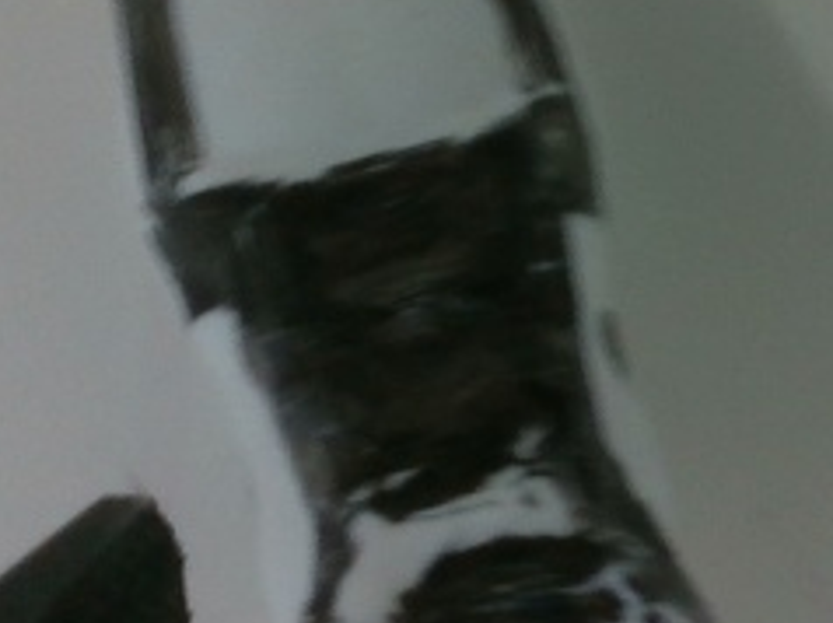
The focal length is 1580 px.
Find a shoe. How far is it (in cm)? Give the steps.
Pixel: (358, 113)
Edge pixels: (211, 366), (591, 272)
Size in pixels = √((591 - 211)² + (366 - 272)²) = 391 px
True size ≈ 4.4 cm
Depth = focal length × true size / size in pixels = 1580 × 4.4 / 391 = 17.8 cm
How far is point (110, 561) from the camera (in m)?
0.102
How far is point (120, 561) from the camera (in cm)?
10.3
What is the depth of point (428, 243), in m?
0.174
